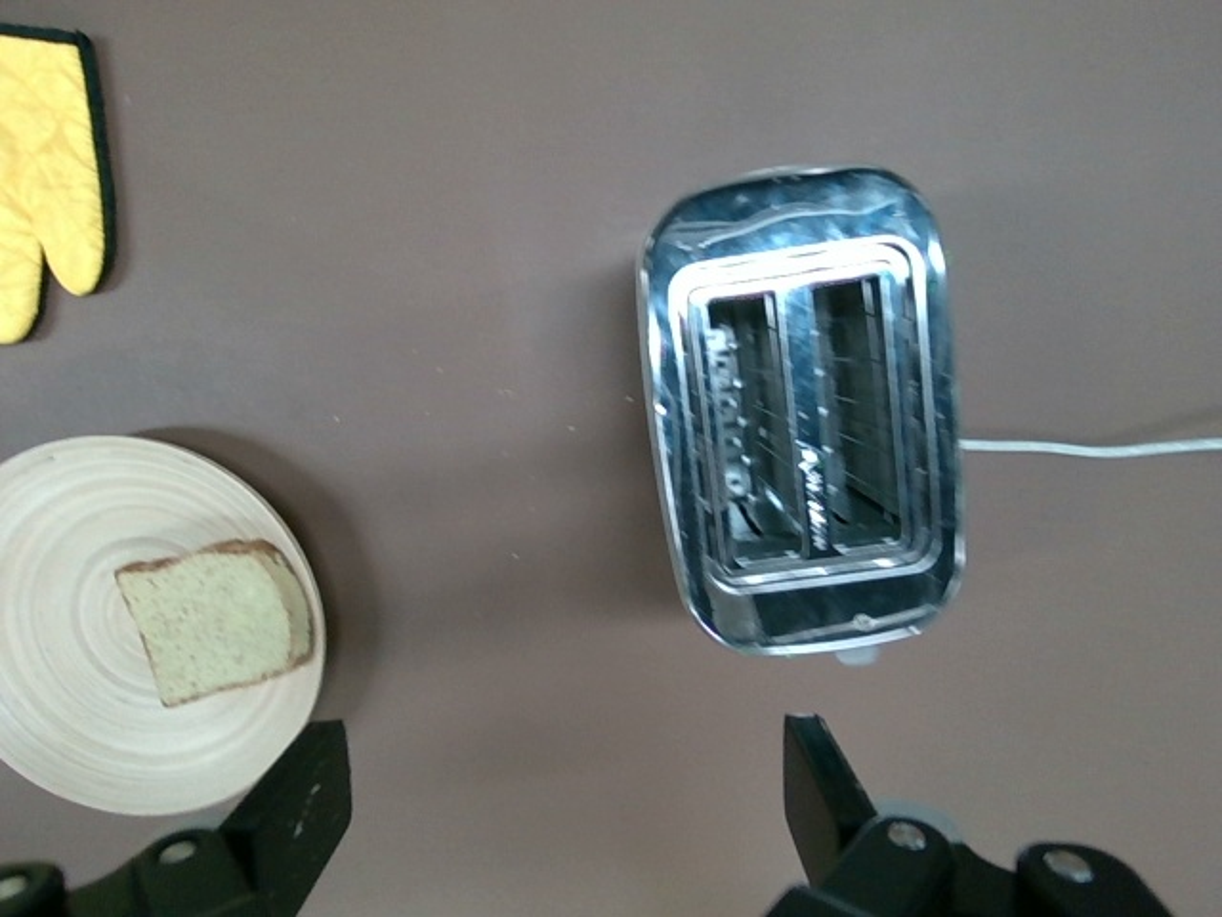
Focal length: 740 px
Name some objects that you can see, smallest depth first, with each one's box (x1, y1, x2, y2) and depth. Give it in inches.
1. silver toaster: [640, 168, 964, 653]; 14.7 in
2. yellow oven mitt: [0, 25, 115, 344]; 20.8 in
3. bread slice: [115, 541, 313, 707]; 21.9 in
4. white plate: [0, 437, 325, 816]; 23.3 in

